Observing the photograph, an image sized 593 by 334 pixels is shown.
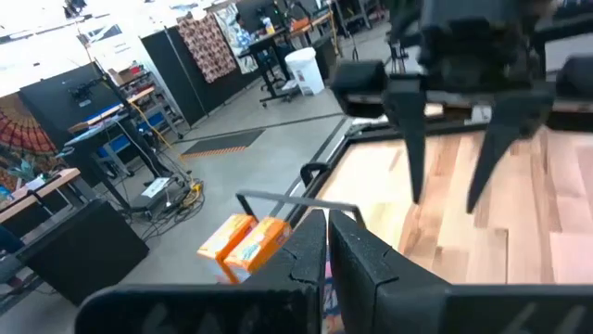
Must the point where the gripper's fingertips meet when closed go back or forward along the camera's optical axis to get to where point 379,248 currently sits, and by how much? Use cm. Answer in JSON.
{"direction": "back", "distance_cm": 3.5}

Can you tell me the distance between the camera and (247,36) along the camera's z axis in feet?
14.31

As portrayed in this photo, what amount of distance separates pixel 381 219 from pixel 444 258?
13.2 centimetres

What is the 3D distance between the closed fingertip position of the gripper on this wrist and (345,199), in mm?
523

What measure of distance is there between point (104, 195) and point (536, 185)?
395.6cm

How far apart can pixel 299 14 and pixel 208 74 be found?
1.96 metres

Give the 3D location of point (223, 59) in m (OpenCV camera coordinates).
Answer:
(-1.441, -2.100, 5.721)

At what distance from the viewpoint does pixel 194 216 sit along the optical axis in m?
2.72

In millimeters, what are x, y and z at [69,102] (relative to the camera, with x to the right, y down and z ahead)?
(-2074, -606, 2675)

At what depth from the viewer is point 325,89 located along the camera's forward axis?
172.82 inches

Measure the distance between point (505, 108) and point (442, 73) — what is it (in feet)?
0.16

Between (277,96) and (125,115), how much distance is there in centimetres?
232.3

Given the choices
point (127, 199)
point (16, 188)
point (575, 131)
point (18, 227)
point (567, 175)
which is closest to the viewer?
point (575, 131)

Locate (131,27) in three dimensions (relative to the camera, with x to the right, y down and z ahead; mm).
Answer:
(-2792, -2364, 4937)

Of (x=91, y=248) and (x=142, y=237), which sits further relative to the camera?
(x=142, y=237)

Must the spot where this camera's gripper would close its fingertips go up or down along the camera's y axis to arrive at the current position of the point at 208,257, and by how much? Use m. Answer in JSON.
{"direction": "down", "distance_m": 0.085}

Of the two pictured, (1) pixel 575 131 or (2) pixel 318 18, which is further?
(2) pixel 318 18

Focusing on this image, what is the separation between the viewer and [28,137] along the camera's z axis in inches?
140.04

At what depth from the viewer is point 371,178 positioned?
647 millimetres

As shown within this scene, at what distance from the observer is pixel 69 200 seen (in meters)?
2.69

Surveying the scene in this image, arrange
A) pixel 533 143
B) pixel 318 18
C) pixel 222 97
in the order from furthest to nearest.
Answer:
pixel 222 97 → pixel 318 18 → pixel 533 143

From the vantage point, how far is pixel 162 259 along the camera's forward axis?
2335 millimetres

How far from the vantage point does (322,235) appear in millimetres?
83

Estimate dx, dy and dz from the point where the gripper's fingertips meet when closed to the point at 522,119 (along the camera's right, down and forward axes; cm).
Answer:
(12.8, -5.0, 7.4)

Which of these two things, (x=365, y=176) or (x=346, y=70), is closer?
(x=346, y=70)

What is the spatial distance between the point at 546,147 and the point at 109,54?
5.92 metres

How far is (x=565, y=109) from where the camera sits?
0.20 metres
